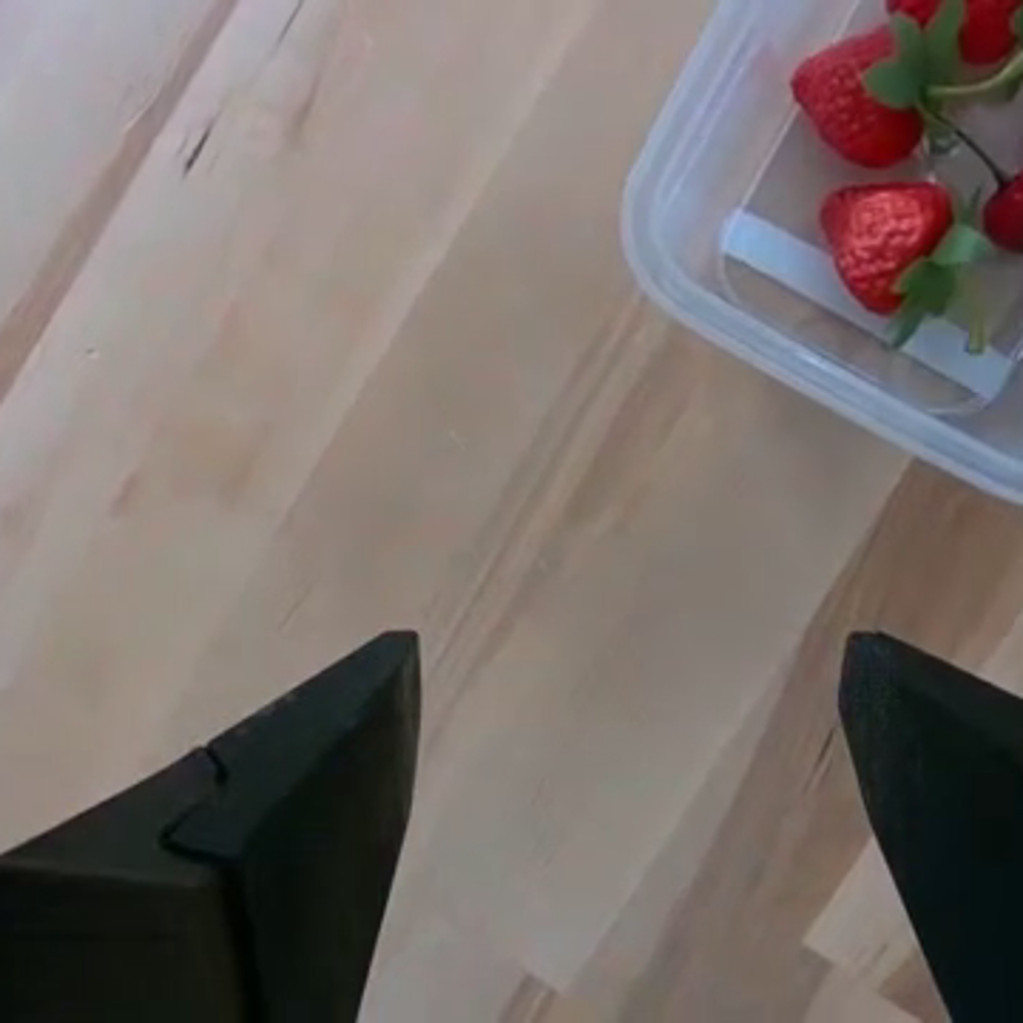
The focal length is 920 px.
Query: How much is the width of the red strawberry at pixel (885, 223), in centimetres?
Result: 2.4 cm
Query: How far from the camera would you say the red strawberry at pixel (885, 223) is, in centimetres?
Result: 21.4 cm
